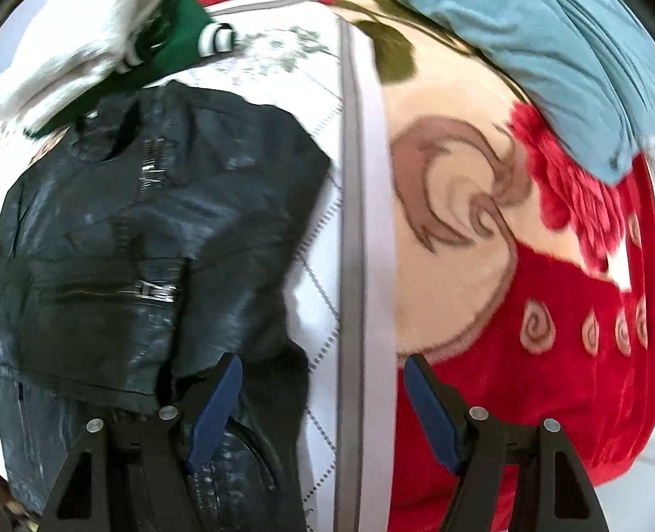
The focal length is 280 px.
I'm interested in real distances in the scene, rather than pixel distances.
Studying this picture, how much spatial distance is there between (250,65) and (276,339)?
275 millimetres

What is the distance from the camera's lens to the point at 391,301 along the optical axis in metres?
0.198

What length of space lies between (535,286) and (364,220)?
0.183m

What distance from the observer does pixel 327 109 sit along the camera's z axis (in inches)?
8.93

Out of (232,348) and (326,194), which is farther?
(326,194)

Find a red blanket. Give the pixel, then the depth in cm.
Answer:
[548, 361], 20.1 cm

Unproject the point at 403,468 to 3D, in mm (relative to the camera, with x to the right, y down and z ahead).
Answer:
(60, 153, 165)

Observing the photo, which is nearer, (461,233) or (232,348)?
(232,348)

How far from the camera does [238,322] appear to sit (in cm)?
15.8

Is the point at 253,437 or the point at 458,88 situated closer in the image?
the point at 253,437

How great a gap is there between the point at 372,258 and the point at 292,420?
127 millimetres

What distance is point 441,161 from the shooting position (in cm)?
22.6

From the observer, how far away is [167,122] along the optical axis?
0.201 metres

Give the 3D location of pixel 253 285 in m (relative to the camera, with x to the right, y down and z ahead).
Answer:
(-0.045, 0.012, 0.167)

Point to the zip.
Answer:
[155, 290]

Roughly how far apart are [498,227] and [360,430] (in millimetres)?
211

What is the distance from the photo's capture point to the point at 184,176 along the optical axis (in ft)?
0.635

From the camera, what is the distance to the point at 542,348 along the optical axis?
20.3cm

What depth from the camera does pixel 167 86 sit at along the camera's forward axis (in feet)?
0.676
